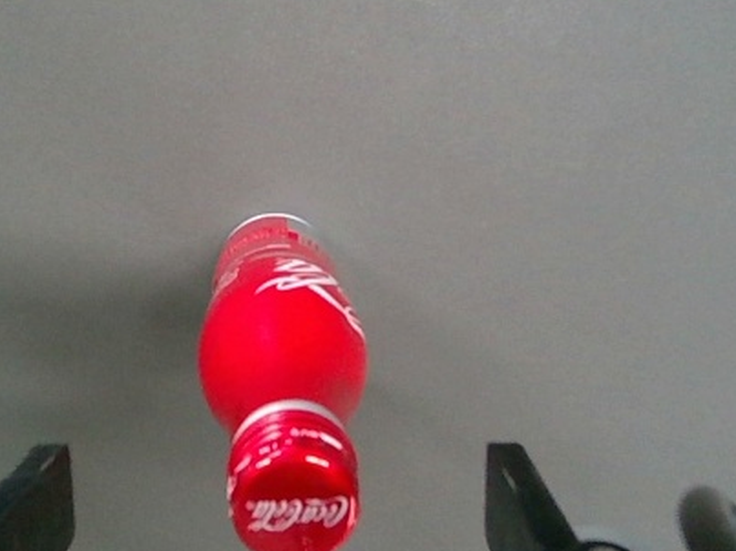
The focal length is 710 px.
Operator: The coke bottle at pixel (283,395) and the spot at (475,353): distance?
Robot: 18.3 cm
